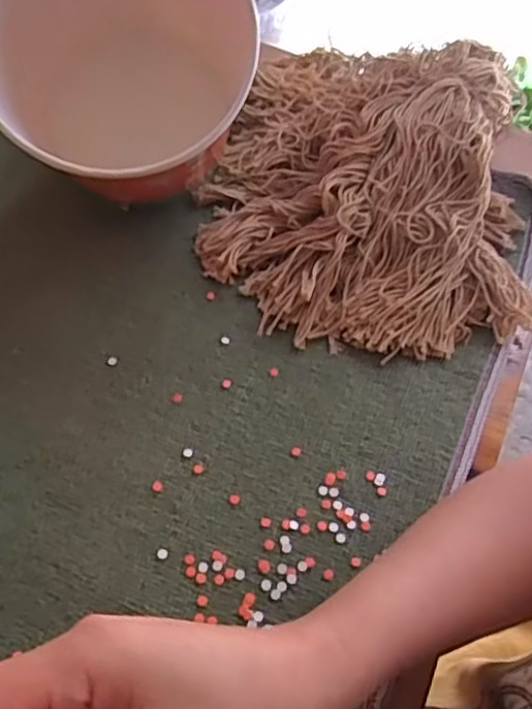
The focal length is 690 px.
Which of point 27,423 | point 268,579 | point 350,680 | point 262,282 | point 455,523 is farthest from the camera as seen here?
point 262,282

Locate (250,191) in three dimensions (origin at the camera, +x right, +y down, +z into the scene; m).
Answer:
(-0.011, -0.121, 0.512)

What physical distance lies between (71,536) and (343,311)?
215 millimetres

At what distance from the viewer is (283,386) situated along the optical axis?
0.435 metres

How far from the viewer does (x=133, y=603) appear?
1.181 ft

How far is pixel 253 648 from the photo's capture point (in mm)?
233

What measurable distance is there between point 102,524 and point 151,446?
0.174ft

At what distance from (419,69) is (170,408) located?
1.004 feet

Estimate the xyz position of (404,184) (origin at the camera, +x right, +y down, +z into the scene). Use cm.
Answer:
(9.3, -11.4, 46.2)

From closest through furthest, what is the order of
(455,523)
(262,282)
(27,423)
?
(455,523), (27,423), (262,282)

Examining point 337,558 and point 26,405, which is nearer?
point 337,558

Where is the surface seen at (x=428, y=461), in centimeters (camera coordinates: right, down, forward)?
(9.7, 6.4, 41.3)

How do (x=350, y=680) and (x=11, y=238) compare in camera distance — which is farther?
(x=11, y=238)

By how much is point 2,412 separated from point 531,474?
0.300 metres

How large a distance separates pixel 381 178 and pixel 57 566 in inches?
12.44

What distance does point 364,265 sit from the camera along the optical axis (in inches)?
17.96

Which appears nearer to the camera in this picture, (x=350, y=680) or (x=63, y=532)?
(x=350, y=680)

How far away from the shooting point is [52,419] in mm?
414

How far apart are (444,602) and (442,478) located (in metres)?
0.131

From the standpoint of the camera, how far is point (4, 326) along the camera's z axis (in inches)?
17.68

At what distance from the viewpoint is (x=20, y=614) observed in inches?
13.95

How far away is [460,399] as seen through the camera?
1.440 feet

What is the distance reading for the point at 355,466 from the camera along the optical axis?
1.342 feet
